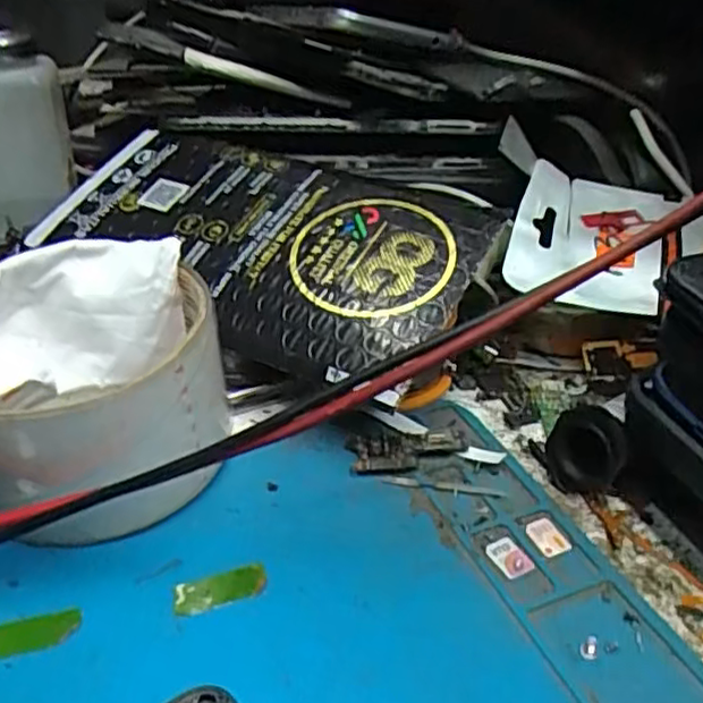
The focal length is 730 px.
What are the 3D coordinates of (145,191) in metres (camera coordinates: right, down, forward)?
(-0.084, -0.065, 0.298)

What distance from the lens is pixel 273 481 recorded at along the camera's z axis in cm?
22.6

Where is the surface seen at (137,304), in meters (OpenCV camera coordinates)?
(-0.063, -0.014, 0.217)

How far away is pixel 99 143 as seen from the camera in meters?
0.415

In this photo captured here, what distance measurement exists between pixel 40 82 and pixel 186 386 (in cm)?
24.0

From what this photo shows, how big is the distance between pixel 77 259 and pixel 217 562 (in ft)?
0.306

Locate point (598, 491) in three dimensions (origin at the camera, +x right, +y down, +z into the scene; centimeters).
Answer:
(7.5, 4.2, 22.2)

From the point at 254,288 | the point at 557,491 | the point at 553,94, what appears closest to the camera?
the point at 557,491

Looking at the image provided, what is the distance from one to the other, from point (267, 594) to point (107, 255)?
4.14 inches

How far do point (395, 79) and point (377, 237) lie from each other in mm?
96

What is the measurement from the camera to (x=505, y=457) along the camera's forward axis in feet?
0.768

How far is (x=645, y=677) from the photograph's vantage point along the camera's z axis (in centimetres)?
17.3

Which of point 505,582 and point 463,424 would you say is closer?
point 505,582

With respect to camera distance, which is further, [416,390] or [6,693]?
[416,390]

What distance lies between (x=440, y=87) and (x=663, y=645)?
231 millimetres

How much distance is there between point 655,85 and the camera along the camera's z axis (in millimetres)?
300

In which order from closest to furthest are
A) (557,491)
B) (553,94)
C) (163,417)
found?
(163,417) → (557,491) → (553,94)

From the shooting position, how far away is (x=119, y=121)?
1.286ft

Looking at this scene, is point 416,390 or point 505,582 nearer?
point 505,582

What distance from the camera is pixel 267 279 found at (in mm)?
252

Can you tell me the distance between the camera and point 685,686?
171 mm

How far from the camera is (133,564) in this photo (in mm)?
198

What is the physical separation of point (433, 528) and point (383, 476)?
2.5 cm
